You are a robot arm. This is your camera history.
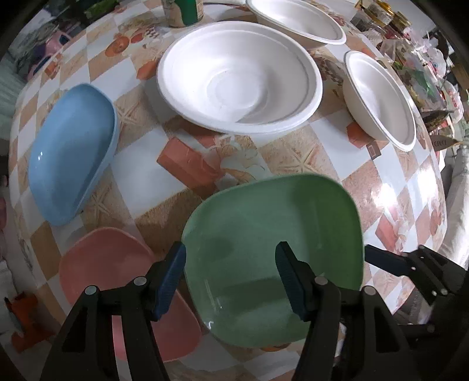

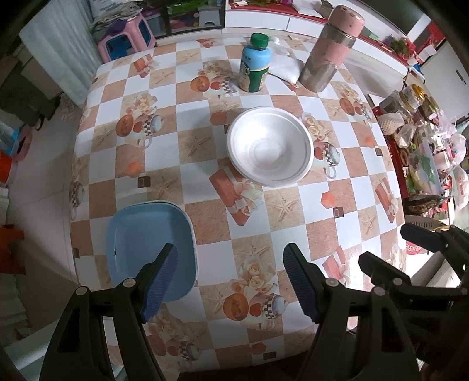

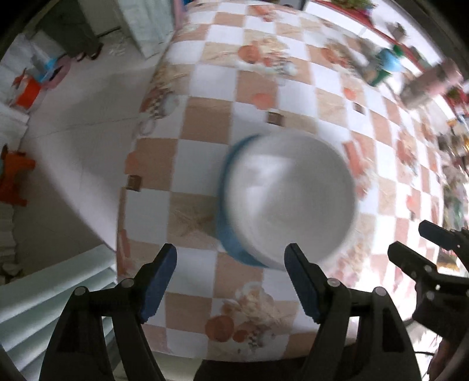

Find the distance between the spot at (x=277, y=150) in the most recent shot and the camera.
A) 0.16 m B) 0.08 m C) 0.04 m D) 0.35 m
A

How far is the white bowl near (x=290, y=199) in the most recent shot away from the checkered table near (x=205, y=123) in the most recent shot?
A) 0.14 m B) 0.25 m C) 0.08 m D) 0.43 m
A

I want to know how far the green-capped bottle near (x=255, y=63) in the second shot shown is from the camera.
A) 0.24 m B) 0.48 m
A

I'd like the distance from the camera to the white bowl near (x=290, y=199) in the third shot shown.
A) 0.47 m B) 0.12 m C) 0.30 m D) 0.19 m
D

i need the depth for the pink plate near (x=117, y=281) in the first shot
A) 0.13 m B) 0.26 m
A

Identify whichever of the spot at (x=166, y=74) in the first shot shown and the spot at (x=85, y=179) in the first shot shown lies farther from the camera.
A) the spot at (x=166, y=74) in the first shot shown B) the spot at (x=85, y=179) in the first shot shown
B

